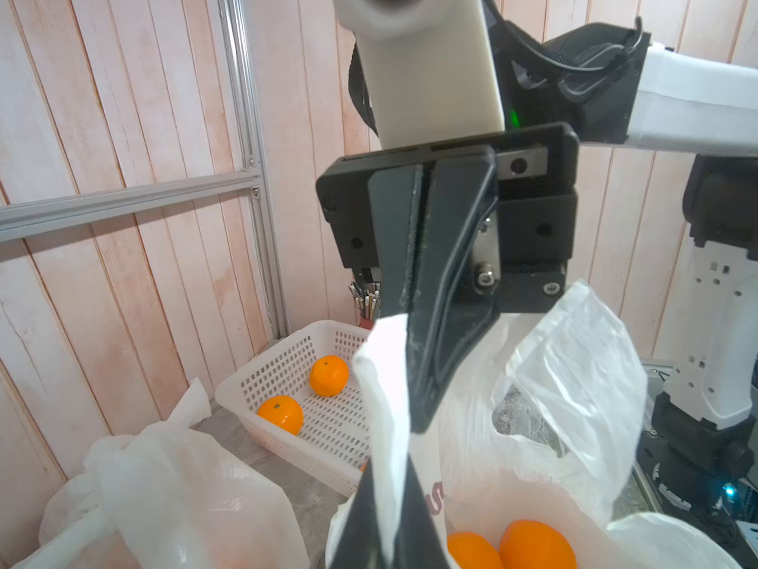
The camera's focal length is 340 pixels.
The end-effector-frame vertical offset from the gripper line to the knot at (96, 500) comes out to 0.190 meters down.
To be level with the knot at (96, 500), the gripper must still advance 0.106 meters.
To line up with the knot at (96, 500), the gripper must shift left.
